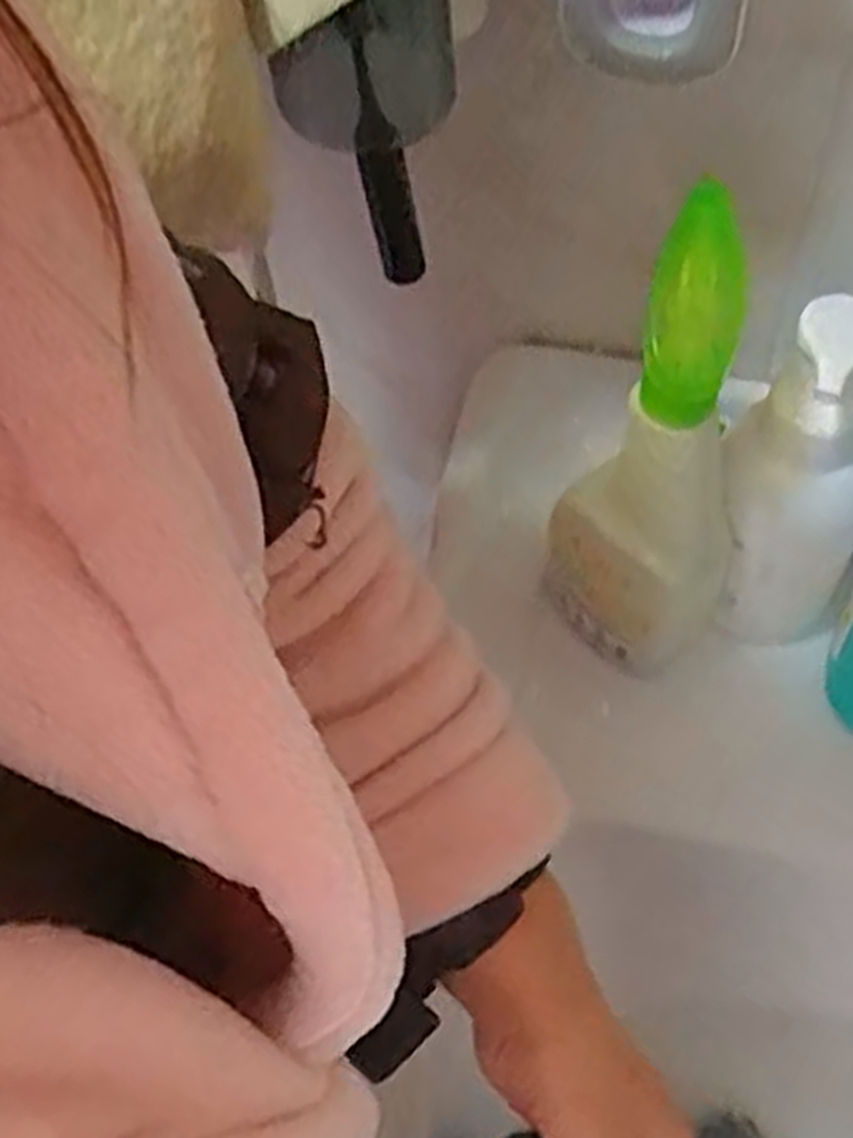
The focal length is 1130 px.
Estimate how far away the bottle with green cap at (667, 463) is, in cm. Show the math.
Edge pixels: (732, 198), (564, 616)
Actual size ≈ 20.0 cm
Size in the image = √((732 − 564)² + (616 − 198)²) = 450 px
Depth = focal length × actual size ÷ size in the image = 1130 × 20.0 ÷ 450 = 50.2 cm
